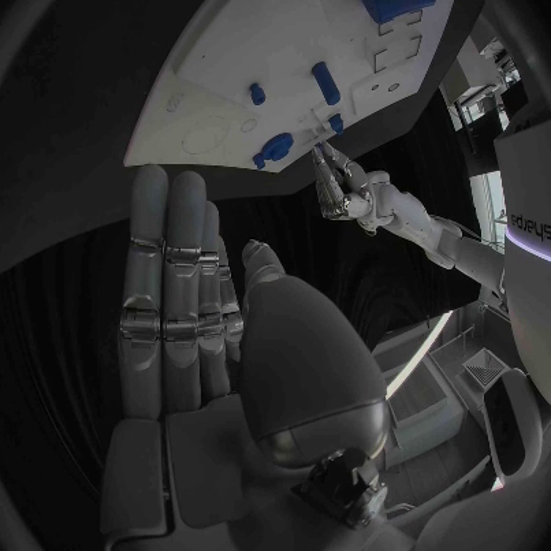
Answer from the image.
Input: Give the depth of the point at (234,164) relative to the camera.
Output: 301 millimeters
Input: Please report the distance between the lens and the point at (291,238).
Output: 1029 millimeters
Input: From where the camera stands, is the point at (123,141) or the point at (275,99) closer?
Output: the point at (123,141)
